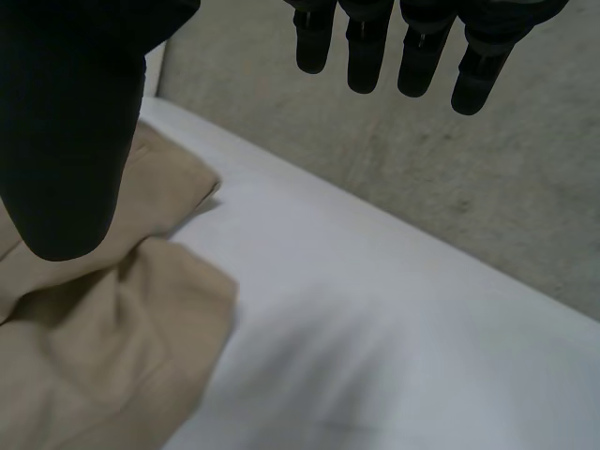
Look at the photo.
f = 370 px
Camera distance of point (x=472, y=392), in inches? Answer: About 11.6 in.
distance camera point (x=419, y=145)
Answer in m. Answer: About 0.657 m.
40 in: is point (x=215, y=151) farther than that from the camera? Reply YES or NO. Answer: NO.
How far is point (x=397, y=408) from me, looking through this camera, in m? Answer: About 0.250 m.
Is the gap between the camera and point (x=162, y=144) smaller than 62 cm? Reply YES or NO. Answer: YES.
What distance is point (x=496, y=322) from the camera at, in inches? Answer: About 17.0 in.
